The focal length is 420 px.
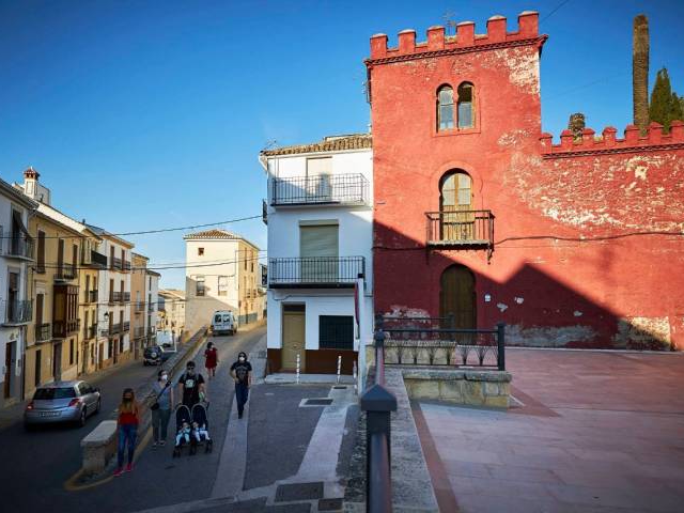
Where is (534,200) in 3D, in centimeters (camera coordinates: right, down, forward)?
(697, -203, 1521)

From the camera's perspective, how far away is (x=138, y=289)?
39.6 metres

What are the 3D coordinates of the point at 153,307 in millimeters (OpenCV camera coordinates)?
(-19592, 5277, 43980)

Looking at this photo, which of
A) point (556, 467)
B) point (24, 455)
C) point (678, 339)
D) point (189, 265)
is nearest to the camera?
point (556, 467)

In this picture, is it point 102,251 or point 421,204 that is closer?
point 421,204

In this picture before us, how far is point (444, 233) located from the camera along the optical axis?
1604 cm

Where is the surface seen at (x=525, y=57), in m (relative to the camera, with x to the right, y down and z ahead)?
(6.84, -7.43, 15.71)

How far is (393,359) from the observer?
32.8 ft

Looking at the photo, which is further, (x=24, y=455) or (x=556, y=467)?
(x=24, y=455)

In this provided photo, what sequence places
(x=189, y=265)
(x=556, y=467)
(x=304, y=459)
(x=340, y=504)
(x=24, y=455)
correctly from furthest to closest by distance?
(x=189, y=265) → (x=24, y=455) → (x=304, y=459) → (x=340, y=504) → (x=556, y=467)

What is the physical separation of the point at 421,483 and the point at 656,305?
48.5 ft

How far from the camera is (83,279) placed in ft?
94.1

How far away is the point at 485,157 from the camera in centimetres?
1581

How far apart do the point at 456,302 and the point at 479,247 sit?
7.37 ft

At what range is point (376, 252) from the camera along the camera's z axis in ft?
55.3

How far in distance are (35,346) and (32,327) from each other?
1.06 metres

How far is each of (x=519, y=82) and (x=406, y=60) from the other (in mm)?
4449

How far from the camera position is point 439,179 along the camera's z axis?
16230 mm

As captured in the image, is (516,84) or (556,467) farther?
(516,84)

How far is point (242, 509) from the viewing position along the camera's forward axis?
5949 millimetres

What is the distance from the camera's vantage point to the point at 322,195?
1824cm

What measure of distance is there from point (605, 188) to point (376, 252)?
839cm

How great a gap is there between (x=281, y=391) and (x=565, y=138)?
13359 mm
